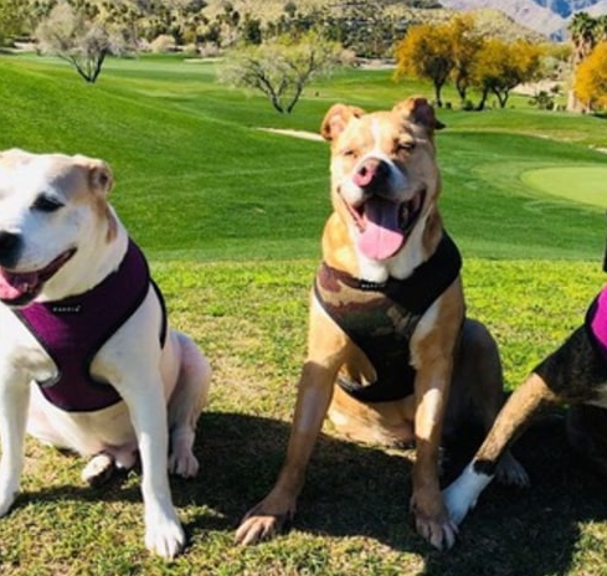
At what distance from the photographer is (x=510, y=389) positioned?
201 inches

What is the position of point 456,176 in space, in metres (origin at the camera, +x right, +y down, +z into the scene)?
(5.29, -3.85, 26.21)

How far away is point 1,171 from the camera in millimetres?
2892

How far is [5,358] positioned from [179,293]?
13.6ft

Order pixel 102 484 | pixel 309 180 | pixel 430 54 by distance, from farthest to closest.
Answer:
pixel 430 54
pixel 309 180
pixel 102 484

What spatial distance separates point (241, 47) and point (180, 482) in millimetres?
58099

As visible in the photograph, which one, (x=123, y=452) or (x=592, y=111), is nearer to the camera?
(x=123, y=452)

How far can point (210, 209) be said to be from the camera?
1809 cm

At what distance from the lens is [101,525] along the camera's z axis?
11.1 ft

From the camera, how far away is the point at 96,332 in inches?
118

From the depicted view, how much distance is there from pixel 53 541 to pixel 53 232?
136cm

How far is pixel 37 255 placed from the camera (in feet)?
8.95

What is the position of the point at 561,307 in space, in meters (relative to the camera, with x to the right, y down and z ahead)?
(2.51, 0.19, 7.26)

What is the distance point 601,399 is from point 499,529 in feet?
2.54

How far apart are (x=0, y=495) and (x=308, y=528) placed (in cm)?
136

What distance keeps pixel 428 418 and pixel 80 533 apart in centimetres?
160

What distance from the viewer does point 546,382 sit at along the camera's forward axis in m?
3.21

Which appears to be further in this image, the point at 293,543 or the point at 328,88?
the point at 328,88

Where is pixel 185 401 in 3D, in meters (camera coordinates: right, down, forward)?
(-0.59, 0.57, 3.90)

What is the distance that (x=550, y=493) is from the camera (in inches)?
144

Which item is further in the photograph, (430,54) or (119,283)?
(430,54)

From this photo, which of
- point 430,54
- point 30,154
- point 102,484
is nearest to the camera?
point 30,154

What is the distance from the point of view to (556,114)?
181ft
